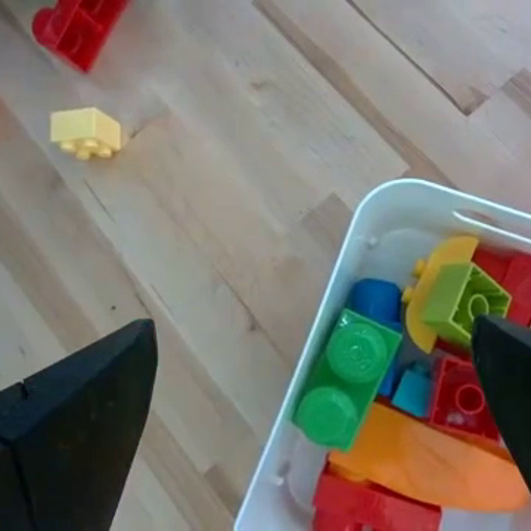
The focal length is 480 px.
the white tray at (x=403, y=216) depth along approach from the jaw tips	6.2 in
the white tray at (x=403, y=216) left or right of hand	right
